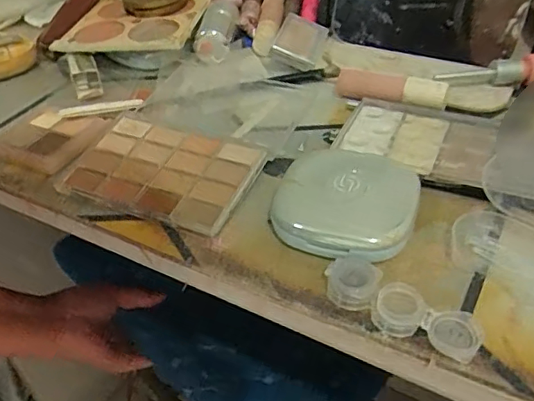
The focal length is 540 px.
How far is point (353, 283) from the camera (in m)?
0.247
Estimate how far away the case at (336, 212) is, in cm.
28.5
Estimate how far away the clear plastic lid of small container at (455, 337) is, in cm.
23.0
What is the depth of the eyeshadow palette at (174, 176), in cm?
32.3
